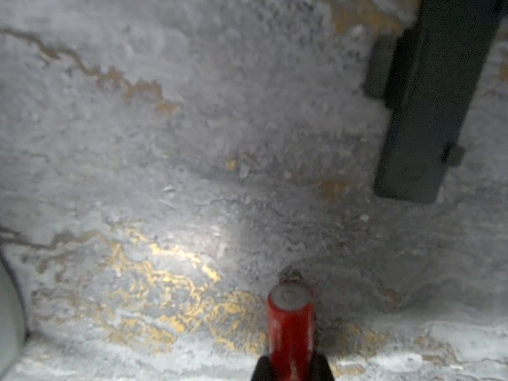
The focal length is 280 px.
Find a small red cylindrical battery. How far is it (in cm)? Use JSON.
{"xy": [292, 324], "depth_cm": 8.2}
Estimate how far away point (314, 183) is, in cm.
7.7
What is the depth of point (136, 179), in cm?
7.7
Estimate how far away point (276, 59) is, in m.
0.065
